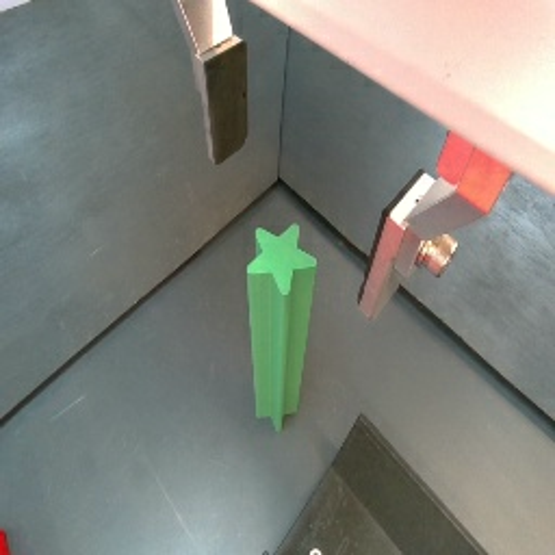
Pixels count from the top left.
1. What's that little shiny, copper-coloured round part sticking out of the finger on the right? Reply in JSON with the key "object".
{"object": "screw"}
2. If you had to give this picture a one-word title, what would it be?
Star
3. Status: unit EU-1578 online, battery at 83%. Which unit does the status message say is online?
The unit that is online is EU-1578.
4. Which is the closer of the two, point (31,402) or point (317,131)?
point (31,402)
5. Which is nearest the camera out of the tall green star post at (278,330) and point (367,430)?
the tall green star post at (278,330)
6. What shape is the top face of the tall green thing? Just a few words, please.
A five-pointed star
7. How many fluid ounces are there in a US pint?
There are 16 US fluid ounces in a US pint.
